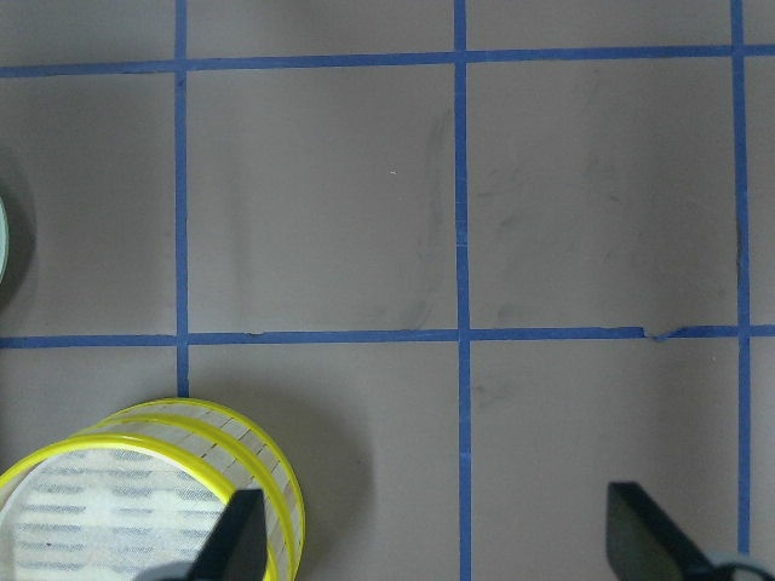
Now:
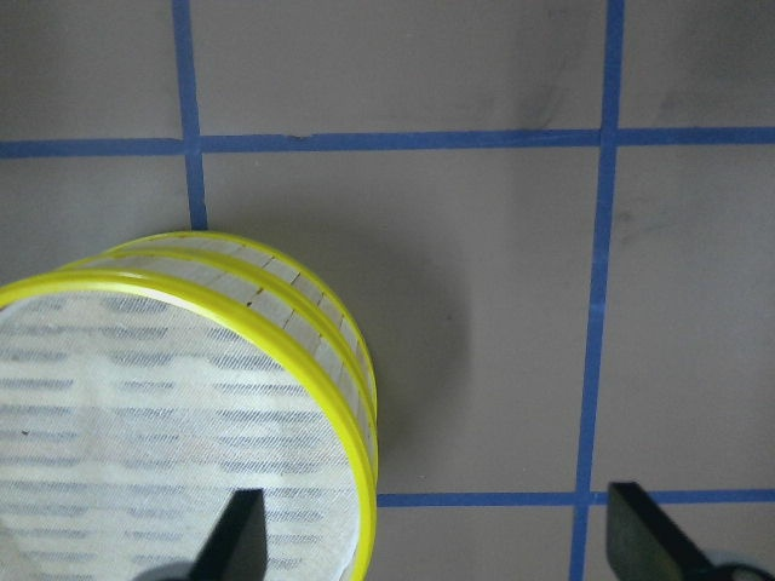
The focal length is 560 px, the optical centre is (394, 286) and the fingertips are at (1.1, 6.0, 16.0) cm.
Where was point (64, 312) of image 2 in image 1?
[86, 460]
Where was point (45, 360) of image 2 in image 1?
[69, 492]
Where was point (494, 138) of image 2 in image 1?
[386, 335]
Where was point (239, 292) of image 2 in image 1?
[198, 447]
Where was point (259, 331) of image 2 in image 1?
[207, 475]
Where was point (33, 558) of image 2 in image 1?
out of view
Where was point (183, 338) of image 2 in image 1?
[161, 478]
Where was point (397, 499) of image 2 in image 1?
out of view
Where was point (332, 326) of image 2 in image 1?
[265, 469]
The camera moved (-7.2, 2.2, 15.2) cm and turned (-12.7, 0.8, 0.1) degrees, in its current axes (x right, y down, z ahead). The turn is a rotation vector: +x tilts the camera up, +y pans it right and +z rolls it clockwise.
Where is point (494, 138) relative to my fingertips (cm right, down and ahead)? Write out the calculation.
Match in image 1: (386, 335)
Lens distortion: small
Corrected for the turn = (386, 335) rotated by (12.7, -0.8, -0.1) degrees = (378, 210)
Shift in x = 378 - 494 = -116 px
Pixels from centre = 378 - 394 = -16 px
Depth = (focal length * move right - pixels from centre * move ahead) / shift = (560 * (-7.2) - (-16) * 15.2) / (-116) = (-4032 - (-243.2)) / (-116) = -3788.8 / (-116) = 32.7 cm
Right of the camera = (x - centre x) * depth / focal length = (494 - 394) * 32.7 / 560 = 5.8 cm
Down from the camera = (y - centre y) * depth / focal length = (138 - 286) * 32.7 / 560 = -8.6 cm
From the fingertips = (right, down, depth) - fingertips = (5.8, -8.6, 32.7) - (1.1, 6.0, 16.0) = (4.7, -14.6, 16.7) cm
Between the fingers? no
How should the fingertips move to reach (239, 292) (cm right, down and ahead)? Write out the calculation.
Match in image 1: (198, 447)
Lens distortion: small
Corrected for the turn = (198, 447) rotated by (12.7, -0.8, -0.1) degrees = (197, 319)
Shift in x = 197 - 239 = -42 px
Pixels from centre = 197 - 394 = -197 px
Depth = (focal length * move right - pixels from centre * move ahead) / shift = (560 * (-7.2) - (-197) * 15.2) / (-42) = (-4032 - (-2994.4)) / (-42) = -1037.6 / (-42) = 24.7 cm
Right of the camera = (x - centre x) * depth / focal length = (239 - 394) * 24.7 / 560 = -6.8 cm
Down from the camera = (y - centre y) * depth / focal length = (292 - 286) * 24.7 / 560 = 0.3 cm
From the fingertips = (right, down, depth) - fingertips = (-6.8, 0.3, 24.7) - (1.1, 6.0, 16.0) = (-7.9, -5.7, 8.7) cm
Between the fingers? no
